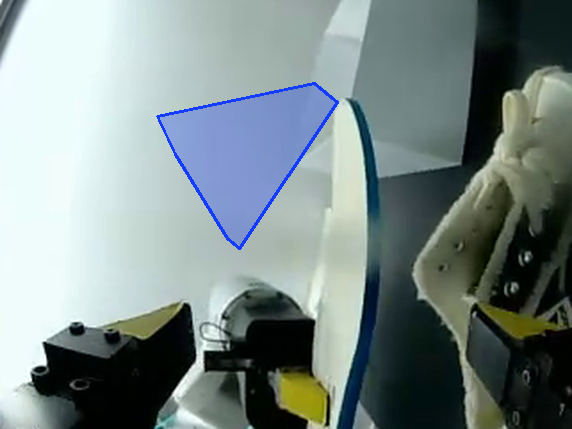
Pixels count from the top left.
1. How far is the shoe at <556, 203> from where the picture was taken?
16.7 cm
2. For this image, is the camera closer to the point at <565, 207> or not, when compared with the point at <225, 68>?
yes
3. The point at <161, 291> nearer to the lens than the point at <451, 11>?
no
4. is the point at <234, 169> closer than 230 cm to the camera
yes
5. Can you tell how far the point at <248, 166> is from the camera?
158.6 cm
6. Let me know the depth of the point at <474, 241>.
22.8 cm
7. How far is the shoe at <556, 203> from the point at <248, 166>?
146.6 cm
